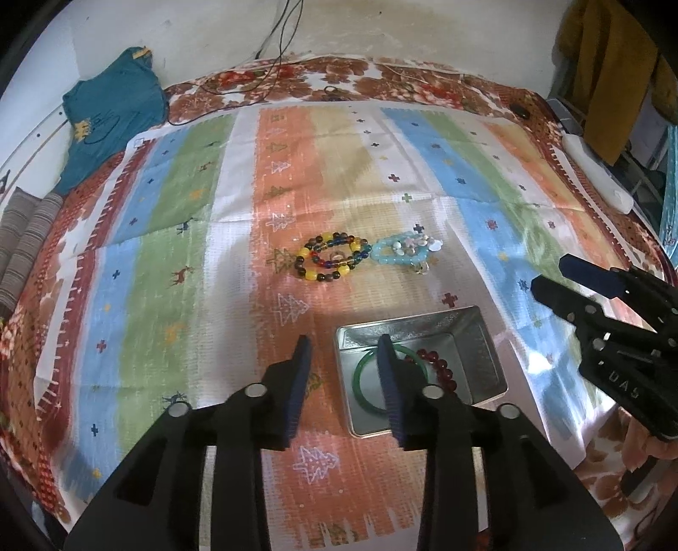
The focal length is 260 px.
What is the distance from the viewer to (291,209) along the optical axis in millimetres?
360

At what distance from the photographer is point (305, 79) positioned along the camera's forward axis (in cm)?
63.7

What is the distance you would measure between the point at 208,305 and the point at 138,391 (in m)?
0.137

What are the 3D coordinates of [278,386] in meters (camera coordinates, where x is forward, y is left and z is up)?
(0.083, 0.023, -0.037)

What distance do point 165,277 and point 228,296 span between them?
10.3 centimetres

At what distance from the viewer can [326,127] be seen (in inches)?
19.47

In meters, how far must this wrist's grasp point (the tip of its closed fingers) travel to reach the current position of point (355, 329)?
0.082

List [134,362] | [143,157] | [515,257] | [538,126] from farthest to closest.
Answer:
[538,126], [143,157], [515,257], [134,362]

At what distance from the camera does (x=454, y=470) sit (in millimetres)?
46

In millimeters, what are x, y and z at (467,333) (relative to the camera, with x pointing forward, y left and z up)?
(239, -125, -54)

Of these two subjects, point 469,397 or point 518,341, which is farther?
point 518,341

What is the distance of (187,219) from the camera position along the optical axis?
0.334 m

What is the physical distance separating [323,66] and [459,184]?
2.149 feet

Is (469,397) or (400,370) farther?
(469,397)

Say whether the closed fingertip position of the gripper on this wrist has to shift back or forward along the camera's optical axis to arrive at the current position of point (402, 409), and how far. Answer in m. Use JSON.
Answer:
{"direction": "back", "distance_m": 0.057}

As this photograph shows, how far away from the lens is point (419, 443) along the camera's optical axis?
6.5 cm

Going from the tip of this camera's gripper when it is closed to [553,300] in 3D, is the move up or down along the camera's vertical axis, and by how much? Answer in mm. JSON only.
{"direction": "up", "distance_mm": 23}

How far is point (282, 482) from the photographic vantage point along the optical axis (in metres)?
0.177

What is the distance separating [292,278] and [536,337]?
0.331 metres

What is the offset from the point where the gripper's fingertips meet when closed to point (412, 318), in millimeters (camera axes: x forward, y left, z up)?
(87, -59, 2)

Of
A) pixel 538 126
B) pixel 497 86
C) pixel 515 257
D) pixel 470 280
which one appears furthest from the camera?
pixel 497 86

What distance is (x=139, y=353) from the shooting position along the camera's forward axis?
8.94 inches

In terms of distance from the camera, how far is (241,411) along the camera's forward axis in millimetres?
67

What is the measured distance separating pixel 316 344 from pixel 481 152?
0.584 metres

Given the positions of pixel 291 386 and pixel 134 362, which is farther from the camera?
pixel 134 362

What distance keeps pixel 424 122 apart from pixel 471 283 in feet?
1.586

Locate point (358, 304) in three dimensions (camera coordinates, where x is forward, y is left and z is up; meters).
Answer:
(0.293, -0.016, -0.029)
